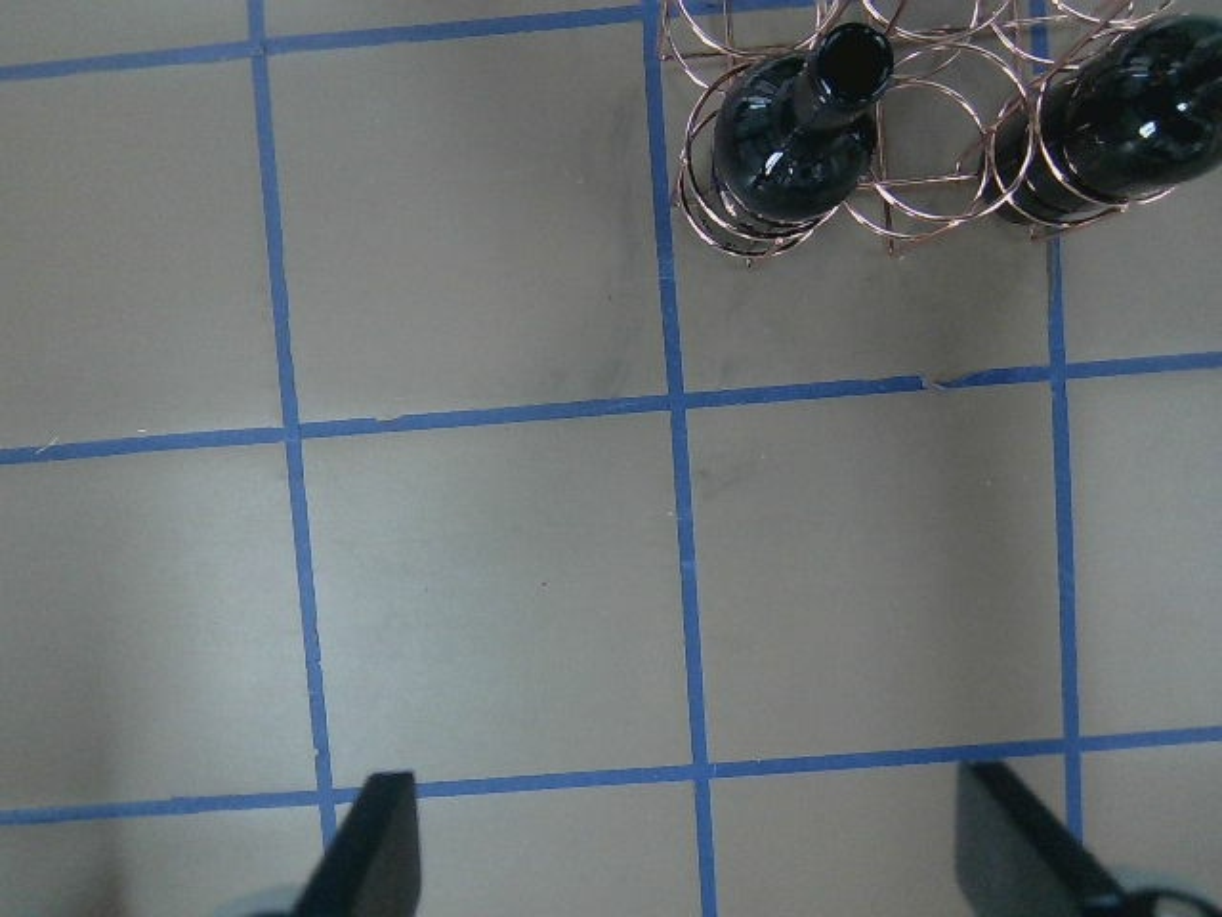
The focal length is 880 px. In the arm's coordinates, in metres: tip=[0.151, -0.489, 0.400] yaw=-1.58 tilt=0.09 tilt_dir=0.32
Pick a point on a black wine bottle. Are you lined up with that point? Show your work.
Black wine bottle: pixel (795, 138)
Spot straight below the gripper: (654, 542)
Gap right in the picture ≈ 0.057 m
Gap up in the picture ≈ 0.186 m
Picture right, in the arm's axes = (cos(yaw), sin(yaw)) = (cos(-1.58), sin(-1.58)) = (-0.009, -1.000)
Picture up, in the arm's axes = (-sin(yaw), cos(yaw)) = (1.000, -0.009)
Move = gap right × picture right + gap up × picture up = 0.057 × (-0.009, -1.000) + 0.186 × (1.000, -0.009) = (0.185, -0.059) m
Goal = tip + move = (0.151, -0.489) + (0.185, -0.059) = (0.336, -0.548) m
Length of the move = √(0.185² + (-0.059)²) = 0.194 m
Lined up (within 0.02 m)? 0.194 ≥ 0.02, so no
